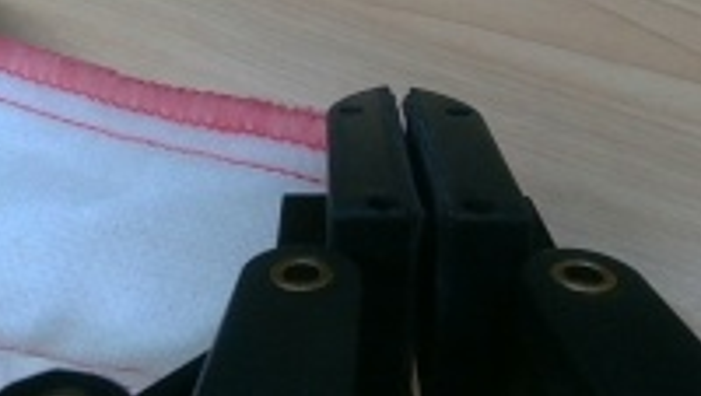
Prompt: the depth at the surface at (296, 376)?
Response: 2.5 inches

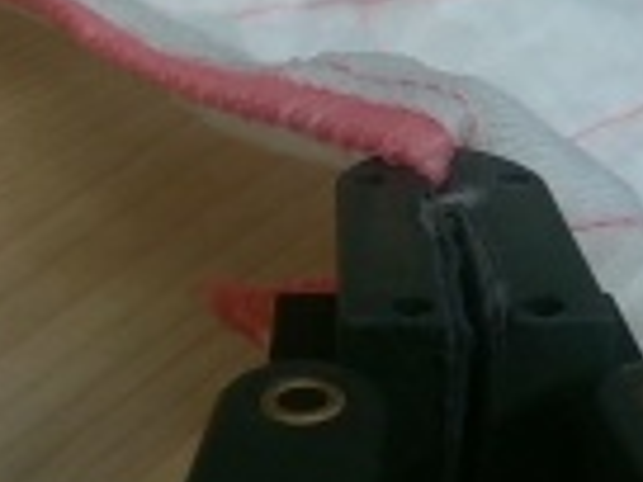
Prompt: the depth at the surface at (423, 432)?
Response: 3.2 inches

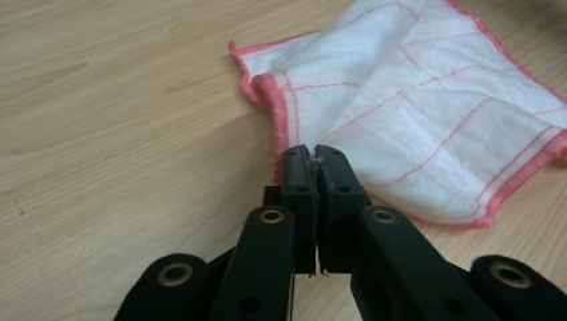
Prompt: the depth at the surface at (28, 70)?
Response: 7.6 inches

